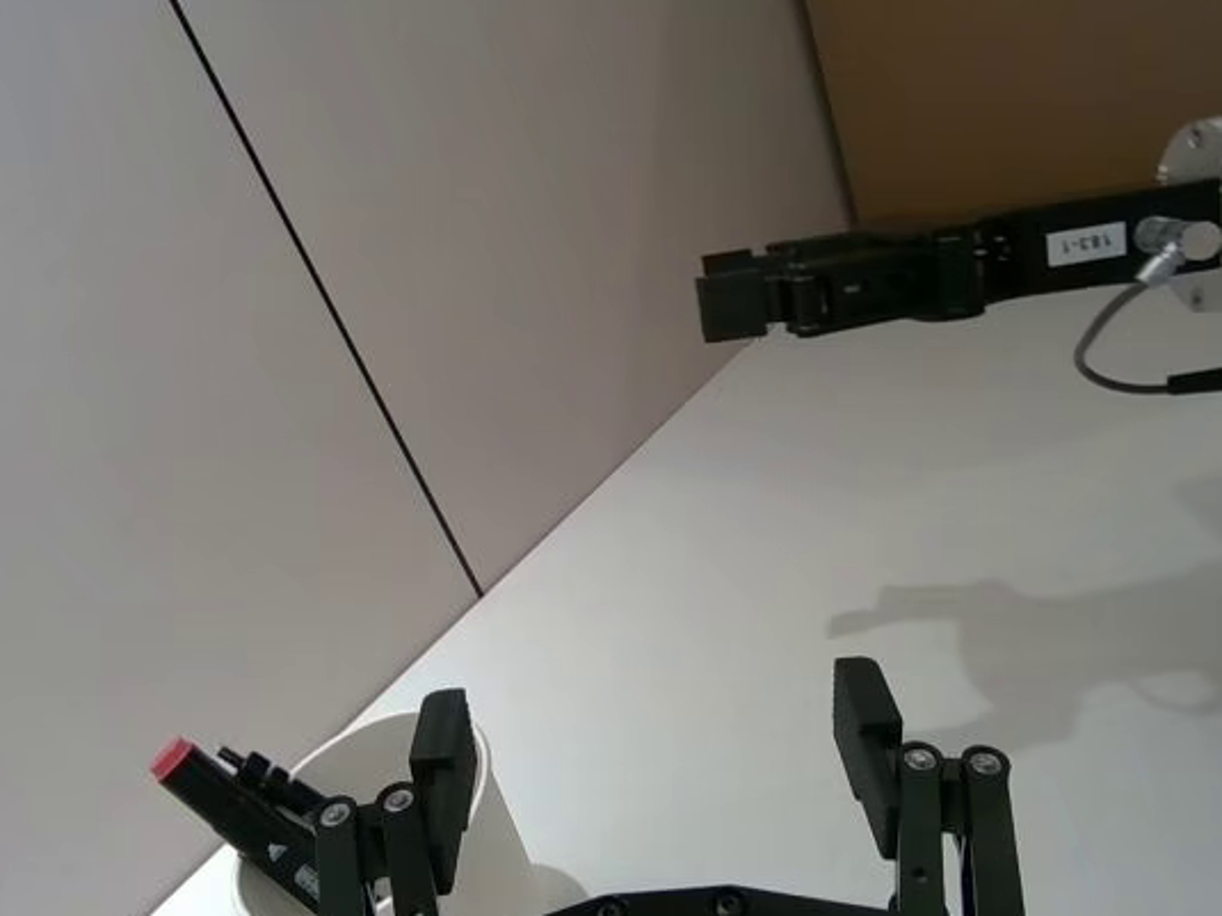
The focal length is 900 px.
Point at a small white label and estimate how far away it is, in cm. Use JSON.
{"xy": [1092, 243], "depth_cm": 24.9}
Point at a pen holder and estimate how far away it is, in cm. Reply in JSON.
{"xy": [355, 764], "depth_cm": 32.5}
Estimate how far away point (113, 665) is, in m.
0.427
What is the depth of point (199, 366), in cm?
45.7
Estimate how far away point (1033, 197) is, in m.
0.789
